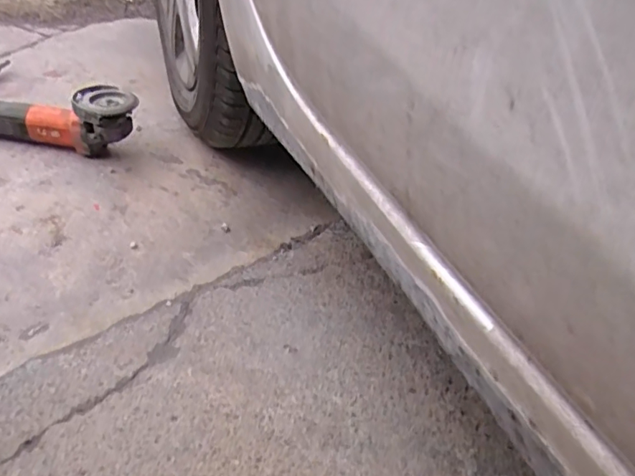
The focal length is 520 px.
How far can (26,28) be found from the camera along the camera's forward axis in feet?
4.339

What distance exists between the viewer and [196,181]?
2.824ft

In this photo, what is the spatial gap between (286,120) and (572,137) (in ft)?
1.106

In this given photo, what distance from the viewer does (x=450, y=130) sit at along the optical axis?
0.193 metres

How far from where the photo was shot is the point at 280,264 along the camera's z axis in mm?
693

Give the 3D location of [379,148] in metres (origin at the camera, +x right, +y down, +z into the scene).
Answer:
(0.032, -0.046, 0.276)

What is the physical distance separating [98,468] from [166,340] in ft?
0.508

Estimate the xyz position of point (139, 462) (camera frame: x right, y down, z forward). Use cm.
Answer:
(-16.1, 20.3, 45.6)

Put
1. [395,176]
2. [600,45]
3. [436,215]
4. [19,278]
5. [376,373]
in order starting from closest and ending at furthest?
[600,45] → [436,215] → [395,176] → [376,373] → [19,278]

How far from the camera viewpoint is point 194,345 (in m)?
0.566

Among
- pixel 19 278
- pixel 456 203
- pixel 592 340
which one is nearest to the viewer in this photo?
pixel 592 340

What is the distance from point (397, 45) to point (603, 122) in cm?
10.8

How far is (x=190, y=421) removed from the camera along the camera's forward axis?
0.488 metres

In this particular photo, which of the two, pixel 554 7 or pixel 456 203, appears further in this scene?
pixel 456 203

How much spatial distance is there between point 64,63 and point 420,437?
1114 millimetres

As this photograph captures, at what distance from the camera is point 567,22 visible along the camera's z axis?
5.59 inches

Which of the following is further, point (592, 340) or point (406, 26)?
point (406, 26)

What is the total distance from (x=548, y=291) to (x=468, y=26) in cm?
9.0

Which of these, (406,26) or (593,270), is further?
(406,26)

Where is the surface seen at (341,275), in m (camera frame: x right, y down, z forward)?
(0.032, 0.050, 0.682)

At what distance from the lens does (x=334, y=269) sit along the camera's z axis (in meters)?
0.691

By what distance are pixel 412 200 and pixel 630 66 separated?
0.448 ft

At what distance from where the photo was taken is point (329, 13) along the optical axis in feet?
0.941
